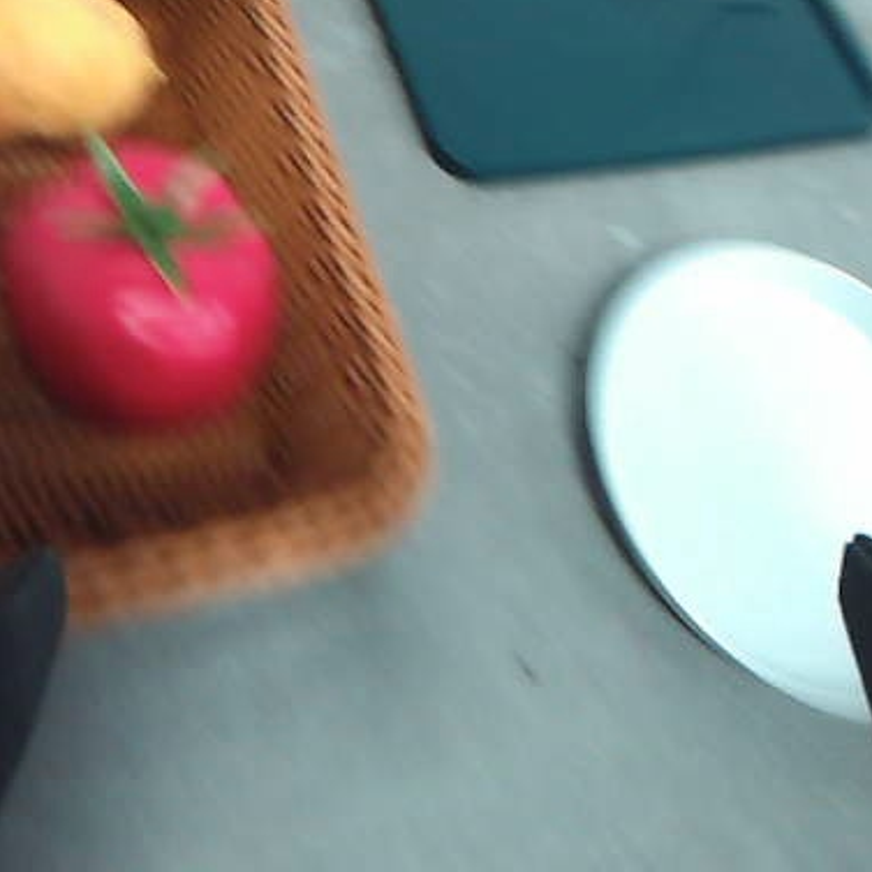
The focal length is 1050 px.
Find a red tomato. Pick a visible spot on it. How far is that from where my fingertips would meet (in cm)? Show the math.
Where the fingertips would meet: pixel (465, 570), depth ≈ 12.3 cm
Red tomato: pixel (139, 350), depth ≈ 28.4 cm
Ahead = object depth − fingertip depth = 28.4 − 12.3 = 16.1 cm
Right of the fingertips ≈ -8.6 cm
Down from the fingertips ≈ -2.1 cm
Total distance = √(ahead² + right² + down²) = √(16.1² + (-8.6)² + (-2.1)²) = 18.4 cm
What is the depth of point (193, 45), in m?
0.402
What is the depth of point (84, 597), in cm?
25.9
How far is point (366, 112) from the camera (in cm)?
44.8
